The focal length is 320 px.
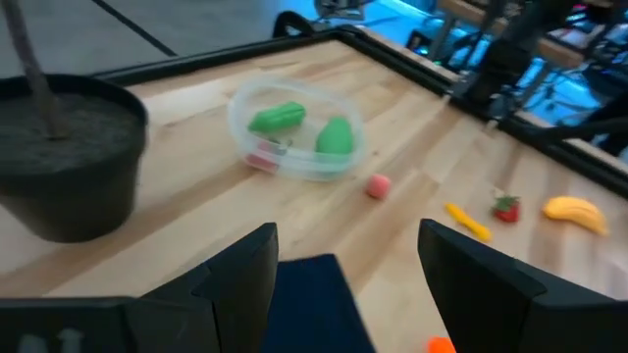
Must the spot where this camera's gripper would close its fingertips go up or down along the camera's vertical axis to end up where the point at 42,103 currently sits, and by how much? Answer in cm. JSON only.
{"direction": "up", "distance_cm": 7.1}

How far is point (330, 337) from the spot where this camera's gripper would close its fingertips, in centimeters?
18.3

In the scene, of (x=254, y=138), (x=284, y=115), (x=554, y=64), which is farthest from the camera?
(x=554, y=64)

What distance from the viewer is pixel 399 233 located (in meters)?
0.372

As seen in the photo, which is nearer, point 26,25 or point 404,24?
point 26,25

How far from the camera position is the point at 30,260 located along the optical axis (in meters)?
0.247

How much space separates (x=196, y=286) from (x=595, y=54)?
2.317 meters

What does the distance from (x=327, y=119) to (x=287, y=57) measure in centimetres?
21.1

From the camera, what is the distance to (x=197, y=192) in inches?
13.27

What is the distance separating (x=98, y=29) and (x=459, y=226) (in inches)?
110.67

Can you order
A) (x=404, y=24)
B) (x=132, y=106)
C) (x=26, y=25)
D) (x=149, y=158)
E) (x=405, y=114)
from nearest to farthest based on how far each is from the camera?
(x=132, y=106)
(x=149, y=158)
(x=405, y=114)
(x=26, y=25)
(x=404, y=24)

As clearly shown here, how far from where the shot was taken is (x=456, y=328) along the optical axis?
82mm

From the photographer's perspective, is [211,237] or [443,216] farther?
[443,216]

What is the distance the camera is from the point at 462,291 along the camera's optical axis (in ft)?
0.255

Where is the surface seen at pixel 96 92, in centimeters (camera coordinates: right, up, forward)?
(-19.1, 7.6, 27.3)

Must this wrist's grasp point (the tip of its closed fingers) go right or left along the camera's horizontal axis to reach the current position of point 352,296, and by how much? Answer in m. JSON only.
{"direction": "right", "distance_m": 0.023}

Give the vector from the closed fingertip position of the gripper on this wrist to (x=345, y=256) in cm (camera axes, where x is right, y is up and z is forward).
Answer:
(2.0, -6.0, 22.0)

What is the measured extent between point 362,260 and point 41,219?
0.274 meters

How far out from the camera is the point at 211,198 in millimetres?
336

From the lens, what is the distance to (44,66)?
1.831 metres

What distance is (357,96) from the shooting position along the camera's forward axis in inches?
23.52

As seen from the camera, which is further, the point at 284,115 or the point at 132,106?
the point at 284,115

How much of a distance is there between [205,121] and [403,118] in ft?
1.143

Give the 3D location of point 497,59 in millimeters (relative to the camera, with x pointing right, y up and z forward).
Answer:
(342, 228, 596)

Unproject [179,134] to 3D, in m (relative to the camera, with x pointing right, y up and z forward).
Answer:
(-0.171, 0.056, 0.393)

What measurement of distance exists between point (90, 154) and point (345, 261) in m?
0.240

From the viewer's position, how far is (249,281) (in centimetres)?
7.6
